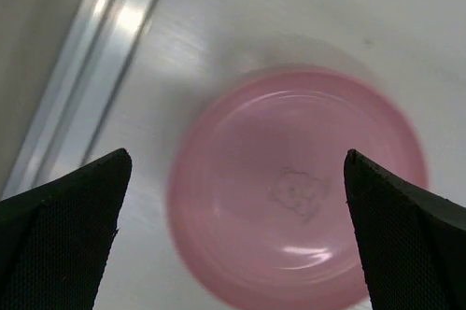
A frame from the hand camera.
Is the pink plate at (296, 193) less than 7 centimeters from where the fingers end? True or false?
false

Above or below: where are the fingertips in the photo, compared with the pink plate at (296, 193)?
above

